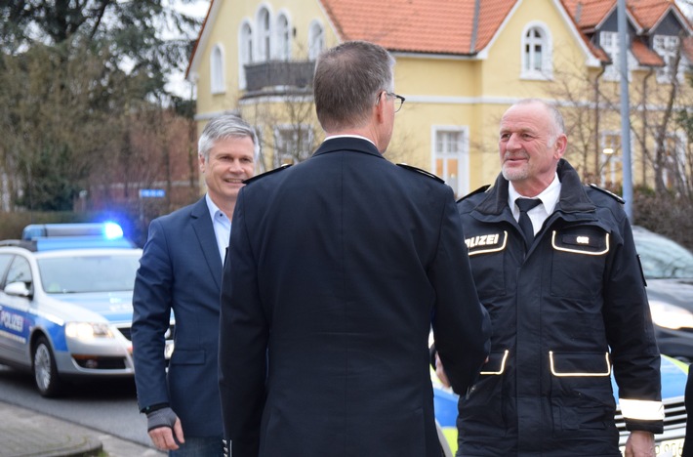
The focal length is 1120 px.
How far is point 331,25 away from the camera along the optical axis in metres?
30.6

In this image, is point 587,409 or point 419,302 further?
point 587,409

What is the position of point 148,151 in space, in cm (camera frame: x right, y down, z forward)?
(-551, -214, 3114)

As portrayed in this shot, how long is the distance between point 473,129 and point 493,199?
29618 mm

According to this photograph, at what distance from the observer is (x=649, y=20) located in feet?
115

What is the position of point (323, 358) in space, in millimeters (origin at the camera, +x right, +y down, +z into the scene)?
(-59, 333, 2854)

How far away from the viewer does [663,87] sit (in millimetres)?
22875

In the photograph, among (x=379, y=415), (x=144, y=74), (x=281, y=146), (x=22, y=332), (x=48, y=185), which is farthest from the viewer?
(x=144, y=74)

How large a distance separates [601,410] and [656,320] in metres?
6.43

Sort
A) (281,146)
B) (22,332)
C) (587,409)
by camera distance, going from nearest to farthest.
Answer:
(587,409), (22,332), (281,146)

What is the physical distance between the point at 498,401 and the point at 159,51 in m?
34.9

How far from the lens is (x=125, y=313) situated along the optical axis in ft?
36.0

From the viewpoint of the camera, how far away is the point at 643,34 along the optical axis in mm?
35281

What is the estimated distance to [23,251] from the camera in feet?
40.5

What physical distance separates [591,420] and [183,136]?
30.9m

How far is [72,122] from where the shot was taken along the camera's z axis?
30.5 metres

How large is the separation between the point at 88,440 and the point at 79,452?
36 centimetres

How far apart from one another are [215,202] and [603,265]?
62.2 inches

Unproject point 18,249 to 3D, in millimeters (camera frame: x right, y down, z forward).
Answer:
(-3690, 236, 12539)

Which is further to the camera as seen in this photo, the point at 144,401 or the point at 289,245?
the point at 144,401

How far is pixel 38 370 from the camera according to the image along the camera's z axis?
11.2m

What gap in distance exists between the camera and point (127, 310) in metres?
11.1

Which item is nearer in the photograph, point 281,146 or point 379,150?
point 379,150
